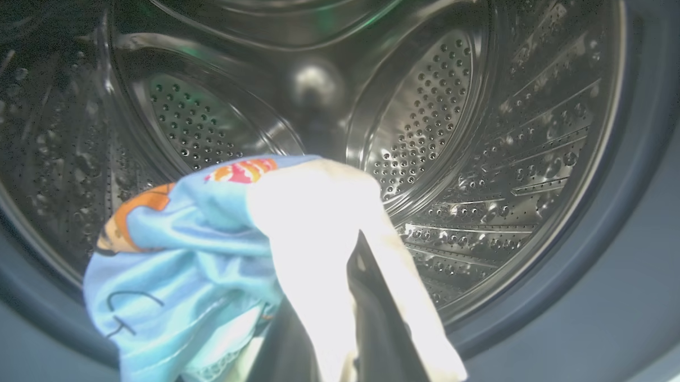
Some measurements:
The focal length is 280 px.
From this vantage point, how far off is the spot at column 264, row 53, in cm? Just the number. 35.2
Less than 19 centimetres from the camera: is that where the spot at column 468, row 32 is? No.
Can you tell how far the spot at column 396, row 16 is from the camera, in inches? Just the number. 13.7
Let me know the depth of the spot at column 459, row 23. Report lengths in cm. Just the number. 35.8
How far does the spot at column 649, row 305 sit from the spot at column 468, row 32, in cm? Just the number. 36.4
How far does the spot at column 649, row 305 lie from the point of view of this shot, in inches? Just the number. 4.3
